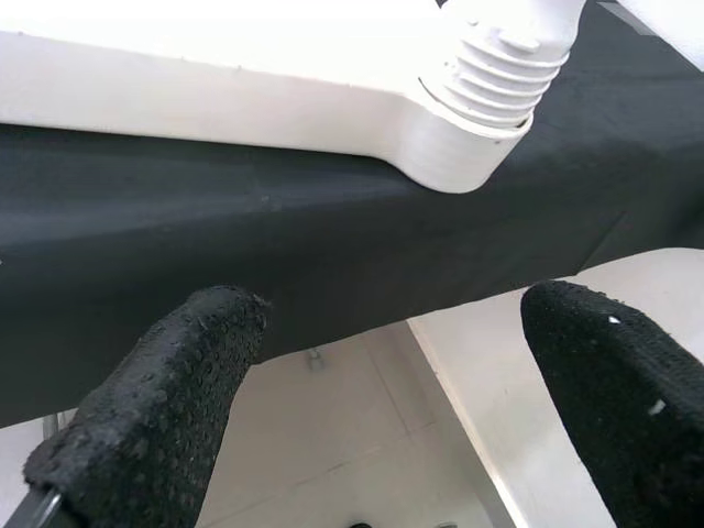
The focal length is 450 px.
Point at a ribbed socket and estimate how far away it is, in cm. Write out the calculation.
Pixel: (490, 84)
Edges: (444, 30), (558, 71)
Apparent span = √((558 − 444)² + (71 − 30)²) = 121 px
Physical span ≈ 4.5 cm
Distance = focal length × physical span / apparent span = 450 × 4.5 / 121 = 16.7 cm
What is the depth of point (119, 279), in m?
0.164
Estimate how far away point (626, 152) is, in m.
0.273
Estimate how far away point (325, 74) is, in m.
0.172
